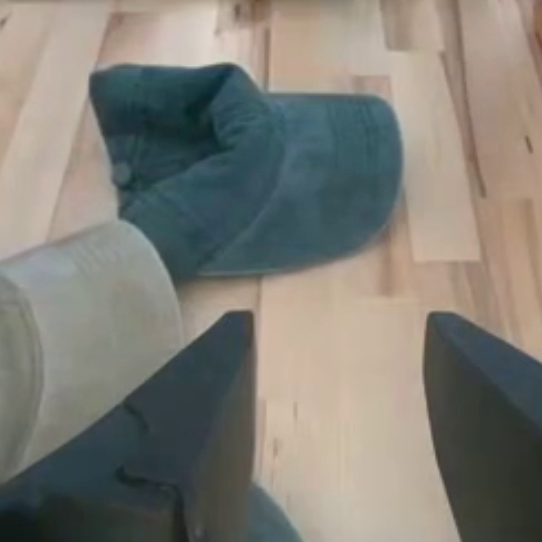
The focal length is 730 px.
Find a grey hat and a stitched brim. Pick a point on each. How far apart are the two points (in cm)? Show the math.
Grey hat: at (256, 174), depth ≈ 42.1 cm
Stitched brim: at (332, 205), depth ≈ 43.7 cm
Gap across the image ≈ 4.8 cm
Depth gap = 43.7 − 42.1 = 1.6 cm
Straight-line distance = √(gap across the image² + depth gap²) = √(4.8² + 1.6²) = 5.1 cm
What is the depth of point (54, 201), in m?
0.478
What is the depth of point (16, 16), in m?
0.614
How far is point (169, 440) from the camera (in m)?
0.066
